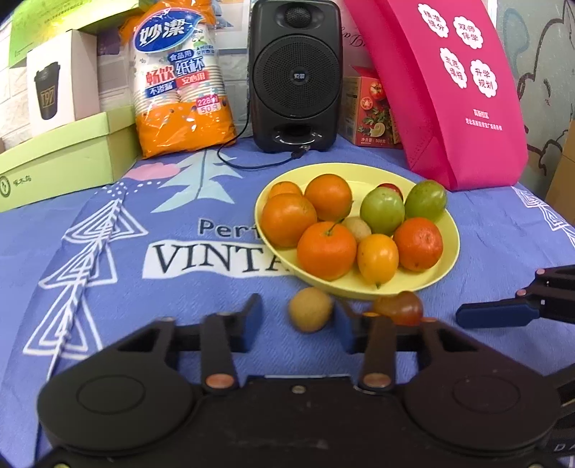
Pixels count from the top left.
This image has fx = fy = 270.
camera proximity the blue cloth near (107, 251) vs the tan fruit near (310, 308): The tan fruit.
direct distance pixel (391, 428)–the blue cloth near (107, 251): 23 cm.
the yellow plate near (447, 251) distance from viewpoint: 20 cm.
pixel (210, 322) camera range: 9 cm.
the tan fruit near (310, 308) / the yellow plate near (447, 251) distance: 14 cm.
